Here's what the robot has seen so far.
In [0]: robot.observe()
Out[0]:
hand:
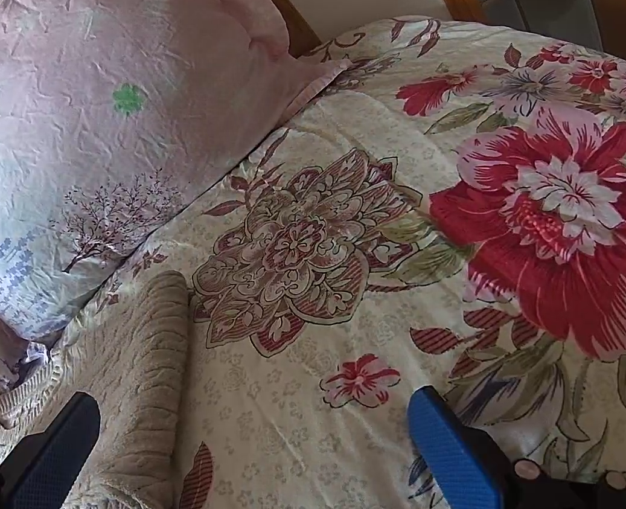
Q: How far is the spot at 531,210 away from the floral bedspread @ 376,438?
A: About 0.10 metres.
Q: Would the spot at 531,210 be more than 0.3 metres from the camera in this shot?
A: No.
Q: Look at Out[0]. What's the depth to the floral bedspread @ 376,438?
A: About 0.11 metres.
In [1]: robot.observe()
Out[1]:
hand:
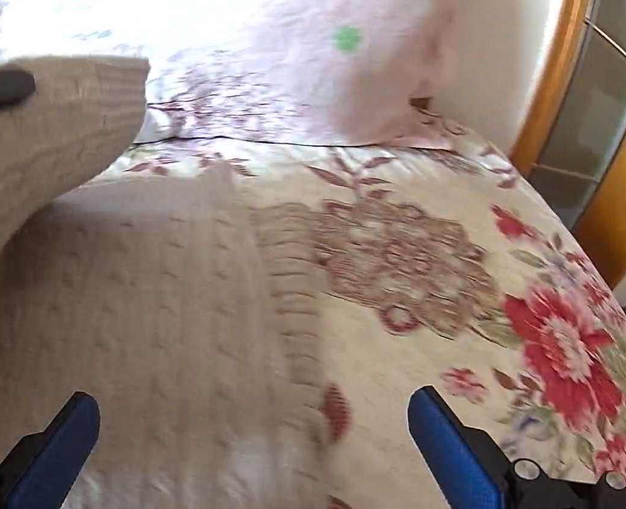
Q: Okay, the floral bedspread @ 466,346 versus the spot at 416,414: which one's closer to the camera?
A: The spot at 416,414.
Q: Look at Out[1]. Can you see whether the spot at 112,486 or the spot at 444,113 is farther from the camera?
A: The spot at 444,113.
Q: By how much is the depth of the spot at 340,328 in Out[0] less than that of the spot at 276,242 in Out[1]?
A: 0.07 metres.
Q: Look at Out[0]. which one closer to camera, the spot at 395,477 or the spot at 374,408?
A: The spot at 395,477.
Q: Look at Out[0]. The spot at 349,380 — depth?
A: About 0.13 metres.
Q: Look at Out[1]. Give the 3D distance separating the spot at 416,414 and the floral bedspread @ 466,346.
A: About 0.11 metres.
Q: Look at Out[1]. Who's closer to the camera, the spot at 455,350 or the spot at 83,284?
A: The spot at 83,284.
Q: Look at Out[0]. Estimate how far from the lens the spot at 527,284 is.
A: About 0.12 metres.
